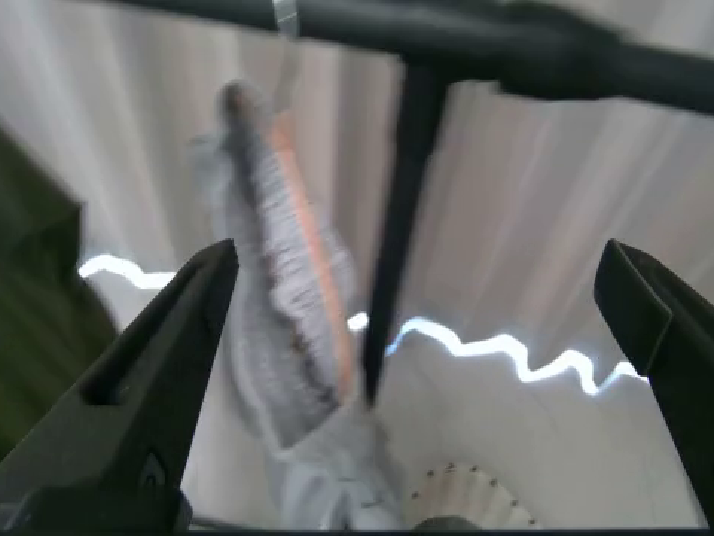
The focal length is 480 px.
Input: How far does the point at (140,128) lie from the point of view of this shot? I need it in centimetres.
Output: 105.4 cm
Input: quick check: the point at (545,160) or the point at (149,247) closer to cam?
Output: The point at (545,160)
Input: dist the point at (441,459) to the point at (14,43)? I need it in centimetres.
Output: 131.5 cm
Input: For this image, is the point at (625,72) less than 40 cm away from the camera?
Output: Yes
Input: The point at (441,459): less than 300 cm from camera?
Output: Yes
Input: How much distance separates the camera from the point at (594,448)? I need it in centimetres.
Output: 124.8 cm
